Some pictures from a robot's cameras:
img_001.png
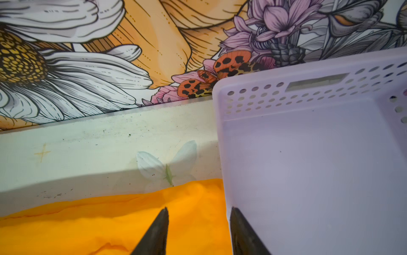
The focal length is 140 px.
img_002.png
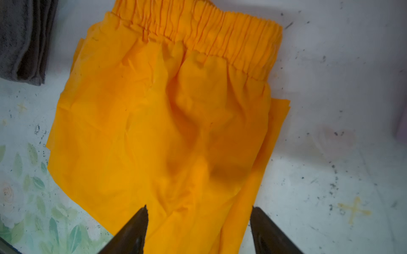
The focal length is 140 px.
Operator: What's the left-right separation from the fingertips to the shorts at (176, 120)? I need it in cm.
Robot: Left by 1.9 cm.
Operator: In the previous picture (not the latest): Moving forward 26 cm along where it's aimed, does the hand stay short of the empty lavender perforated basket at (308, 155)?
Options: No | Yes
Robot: No
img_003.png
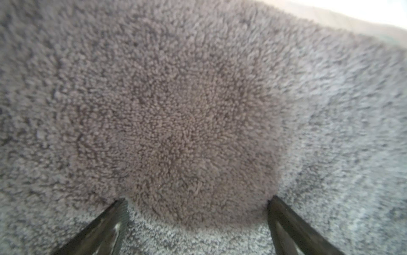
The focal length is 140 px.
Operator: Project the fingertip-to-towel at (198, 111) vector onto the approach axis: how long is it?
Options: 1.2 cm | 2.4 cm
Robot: 2.4 cm
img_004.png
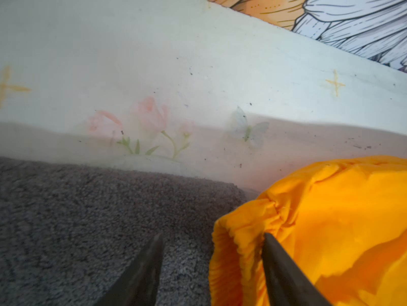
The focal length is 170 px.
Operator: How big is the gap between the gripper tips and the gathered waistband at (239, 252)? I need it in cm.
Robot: 1.7 cm.
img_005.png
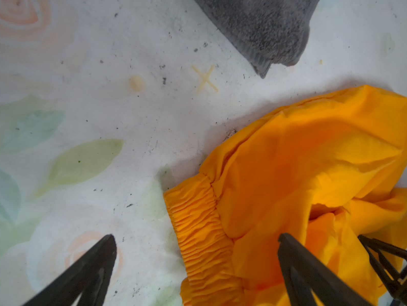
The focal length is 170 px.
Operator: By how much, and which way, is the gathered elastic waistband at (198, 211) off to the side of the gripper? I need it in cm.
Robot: Right by 0.1 cm.
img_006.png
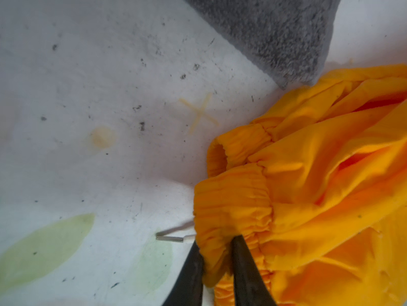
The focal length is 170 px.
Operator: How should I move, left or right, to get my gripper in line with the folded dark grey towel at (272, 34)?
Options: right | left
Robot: right
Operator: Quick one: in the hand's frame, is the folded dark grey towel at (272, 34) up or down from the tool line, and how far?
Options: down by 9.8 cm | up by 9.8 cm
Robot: up by 9.8 cm
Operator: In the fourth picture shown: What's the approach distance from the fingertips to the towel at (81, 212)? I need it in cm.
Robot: 1.1 cm.
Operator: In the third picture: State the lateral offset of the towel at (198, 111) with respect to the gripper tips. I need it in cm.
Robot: Right by 0.1 cm.
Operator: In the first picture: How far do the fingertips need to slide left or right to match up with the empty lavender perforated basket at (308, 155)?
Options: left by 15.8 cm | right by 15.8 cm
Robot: right by 15.8 cm
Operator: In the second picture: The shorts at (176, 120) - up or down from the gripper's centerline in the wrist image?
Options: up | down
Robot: up
